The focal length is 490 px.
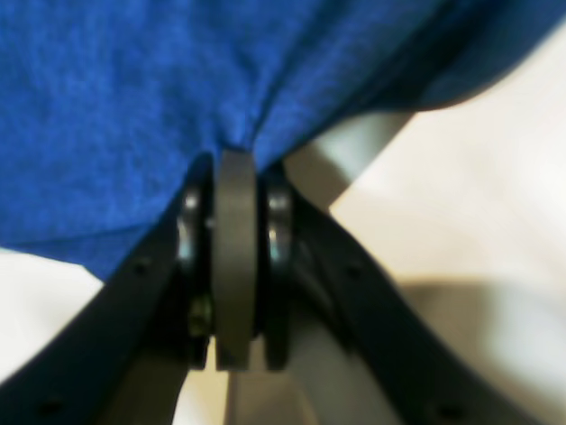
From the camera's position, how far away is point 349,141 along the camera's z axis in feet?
0.372

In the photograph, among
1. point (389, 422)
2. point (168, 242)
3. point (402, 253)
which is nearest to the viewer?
point (389, 422)

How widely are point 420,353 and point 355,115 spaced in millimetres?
60

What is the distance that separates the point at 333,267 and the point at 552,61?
0.209 ft

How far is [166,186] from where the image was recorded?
0.406 ft

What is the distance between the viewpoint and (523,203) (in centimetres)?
10.8

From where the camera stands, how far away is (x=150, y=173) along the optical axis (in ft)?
0.411

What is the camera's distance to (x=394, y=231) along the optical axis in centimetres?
11.5

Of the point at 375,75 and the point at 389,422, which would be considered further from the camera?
the point at 375,75

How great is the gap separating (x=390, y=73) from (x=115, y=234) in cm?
7.9

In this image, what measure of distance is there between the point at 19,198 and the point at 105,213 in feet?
0.100

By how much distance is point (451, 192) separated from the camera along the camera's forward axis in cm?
11.1

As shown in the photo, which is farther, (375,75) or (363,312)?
(375,75)

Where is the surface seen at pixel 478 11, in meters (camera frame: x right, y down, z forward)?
(0.039, -0.041, 0.105)

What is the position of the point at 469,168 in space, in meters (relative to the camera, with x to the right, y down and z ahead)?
(0.040, -0.009, 0.110)

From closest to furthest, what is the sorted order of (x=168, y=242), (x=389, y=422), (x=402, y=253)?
(x=389, y=422) < (x=168, y=242) < (x=402, y=253)

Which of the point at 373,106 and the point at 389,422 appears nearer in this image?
the point at 389,422

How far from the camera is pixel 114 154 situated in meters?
0.128

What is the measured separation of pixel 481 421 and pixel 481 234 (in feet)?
0.198

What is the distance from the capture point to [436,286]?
0.113 metres

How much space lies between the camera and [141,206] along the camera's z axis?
12.6cm

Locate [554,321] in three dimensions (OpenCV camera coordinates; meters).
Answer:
(0.057, 0.023, 0.107)

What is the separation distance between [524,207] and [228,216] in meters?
0.063
